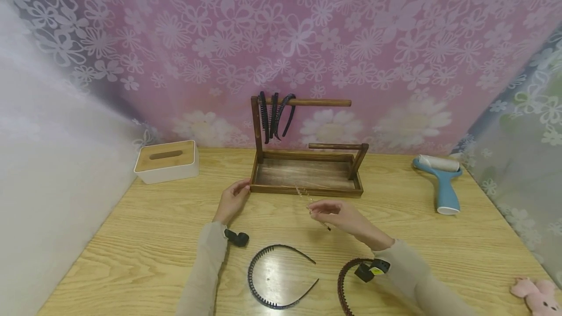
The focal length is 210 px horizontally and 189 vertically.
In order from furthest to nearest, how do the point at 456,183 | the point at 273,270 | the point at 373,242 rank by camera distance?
the point at 456,183
the point at 273,270
the point at 373,242

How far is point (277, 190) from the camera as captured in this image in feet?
1.88

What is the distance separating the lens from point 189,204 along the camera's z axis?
0.56 meters

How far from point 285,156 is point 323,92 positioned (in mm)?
243

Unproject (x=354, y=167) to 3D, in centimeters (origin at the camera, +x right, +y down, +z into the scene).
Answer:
(21.5, 2.8, 57.4)

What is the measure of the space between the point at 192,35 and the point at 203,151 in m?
0.40

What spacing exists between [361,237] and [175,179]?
0.51 m

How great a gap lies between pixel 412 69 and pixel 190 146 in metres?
0.62

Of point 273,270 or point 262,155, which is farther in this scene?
point 262,155

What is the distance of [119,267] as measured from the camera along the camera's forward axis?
45.4 cm

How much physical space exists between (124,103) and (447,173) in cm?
88.8

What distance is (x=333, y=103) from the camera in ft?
1.60

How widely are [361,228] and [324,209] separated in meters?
0.08

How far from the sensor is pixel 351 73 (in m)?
0.49

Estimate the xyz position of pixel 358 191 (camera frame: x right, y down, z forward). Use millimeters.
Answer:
(224, 100, 567)

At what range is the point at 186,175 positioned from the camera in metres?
0.61

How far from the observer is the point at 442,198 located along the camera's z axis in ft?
1.72

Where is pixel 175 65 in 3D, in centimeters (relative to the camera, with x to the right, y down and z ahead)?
(-22.3, -22.9, 47.0)

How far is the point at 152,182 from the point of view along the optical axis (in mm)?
617

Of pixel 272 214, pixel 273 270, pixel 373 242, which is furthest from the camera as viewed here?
pixel 272 214

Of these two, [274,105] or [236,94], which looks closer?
[274,105]

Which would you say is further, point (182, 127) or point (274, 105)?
point (182, 127)

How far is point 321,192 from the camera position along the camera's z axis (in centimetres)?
56.1
